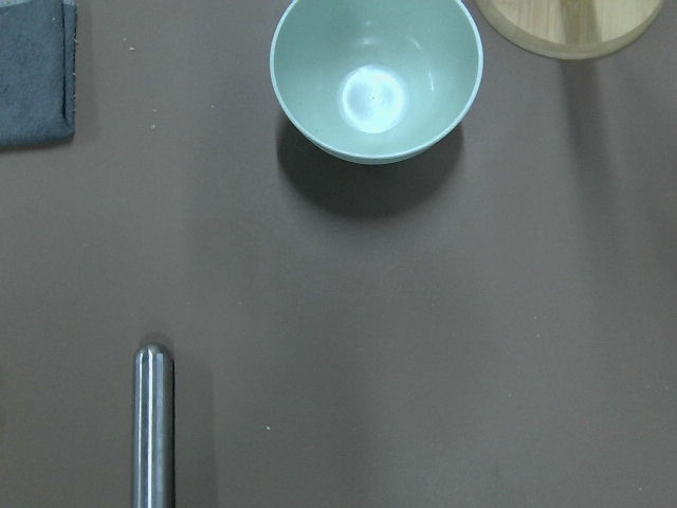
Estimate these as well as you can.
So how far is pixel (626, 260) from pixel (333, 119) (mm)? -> 224 millimeters
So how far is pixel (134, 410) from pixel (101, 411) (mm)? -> 35 millimeters
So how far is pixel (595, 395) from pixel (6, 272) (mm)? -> 414 millimeters
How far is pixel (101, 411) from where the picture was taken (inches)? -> 13.0 inches
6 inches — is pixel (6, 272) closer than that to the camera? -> no
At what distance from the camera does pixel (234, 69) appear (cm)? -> 37.1 centimeters
